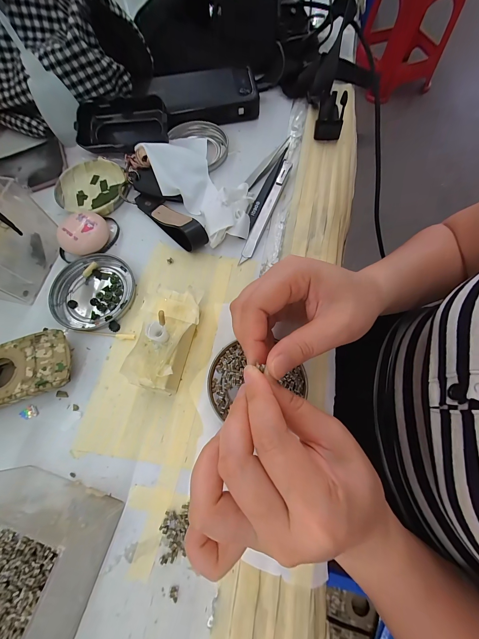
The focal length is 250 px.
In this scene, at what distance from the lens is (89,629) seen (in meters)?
0.168

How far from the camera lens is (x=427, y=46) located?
5.136ft

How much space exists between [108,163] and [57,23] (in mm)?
161

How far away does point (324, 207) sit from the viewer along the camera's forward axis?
26.8 cm

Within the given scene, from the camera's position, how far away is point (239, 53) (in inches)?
14.47

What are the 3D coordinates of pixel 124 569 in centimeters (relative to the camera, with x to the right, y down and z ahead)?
(-8.0, 17.3, 17.6)

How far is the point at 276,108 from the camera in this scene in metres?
0.340

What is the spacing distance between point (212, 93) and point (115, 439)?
396 mm

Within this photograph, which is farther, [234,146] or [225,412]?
[234,146]

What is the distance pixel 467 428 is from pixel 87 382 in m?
0.294

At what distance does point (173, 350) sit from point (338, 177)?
10.16 inches

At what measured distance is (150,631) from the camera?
0.166 meters

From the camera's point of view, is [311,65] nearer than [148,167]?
No

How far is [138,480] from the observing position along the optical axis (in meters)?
0.195

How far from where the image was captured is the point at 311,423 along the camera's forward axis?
0.145 m

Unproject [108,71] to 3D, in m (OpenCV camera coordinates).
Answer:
(-0.153, -0.289, 0.295)

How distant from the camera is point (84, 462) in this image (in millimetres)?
200

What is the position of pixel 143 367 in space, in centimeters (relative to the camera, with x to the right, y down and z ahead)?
(-7.2, 3.6, 18.9)

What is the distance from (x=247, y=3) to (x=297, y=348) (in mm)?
469

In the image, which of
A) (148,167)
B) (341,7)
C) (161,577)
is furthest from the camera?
(341,7)

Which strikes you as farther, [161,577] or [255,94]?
[255,94]

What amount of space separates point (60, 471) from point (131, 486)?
0.191ft

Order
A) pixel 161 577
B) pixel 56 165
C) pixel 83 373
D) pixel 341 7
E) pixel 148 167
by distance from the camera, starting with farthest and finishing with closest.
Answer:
pixel 341 7, pixel 56 165, pixel 148 167, pixel 83 373, pixel 161 577
